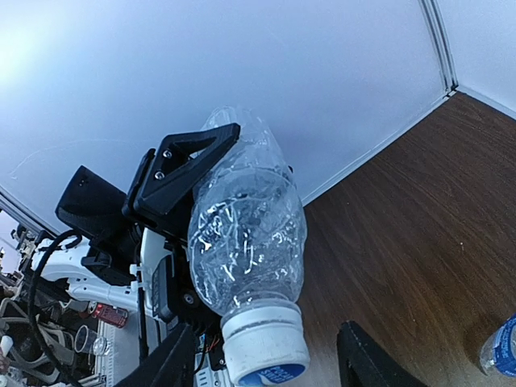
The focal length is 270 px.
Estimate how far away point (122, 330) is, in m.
0.661
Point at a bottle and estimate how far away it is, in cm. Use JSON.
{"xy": [247, 223], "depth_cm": 12.5}
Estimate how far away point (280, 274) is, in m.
0.116
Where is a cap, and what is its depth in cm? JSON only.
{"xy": [266, 351], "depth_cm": 8.5}
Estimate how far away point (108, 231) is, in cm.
26.3
